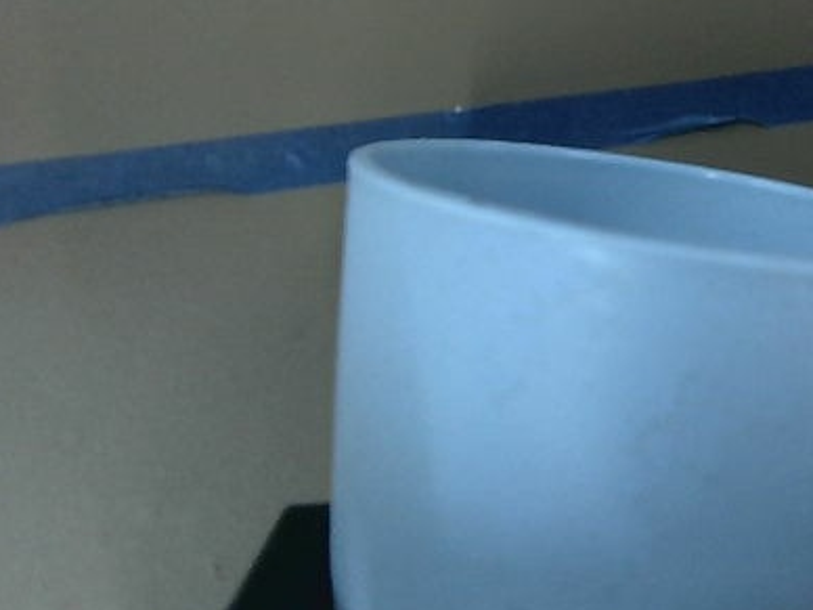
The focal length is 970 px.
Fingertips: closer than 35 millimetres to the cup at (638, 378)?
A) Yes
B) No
B
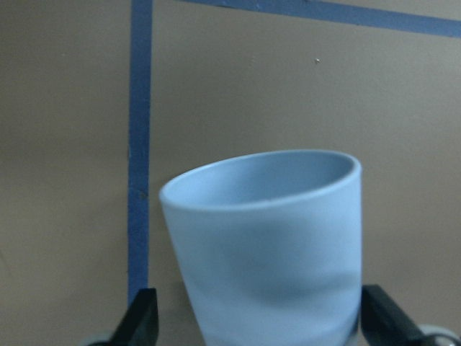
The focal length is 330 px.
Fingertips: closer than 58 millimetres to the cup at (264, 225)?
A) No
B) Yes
B
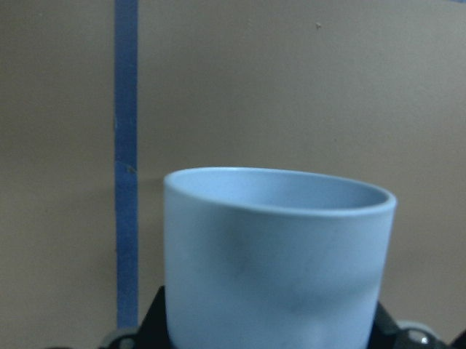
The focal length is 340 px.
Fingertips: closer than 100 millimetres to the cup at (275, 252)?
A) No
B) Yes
B
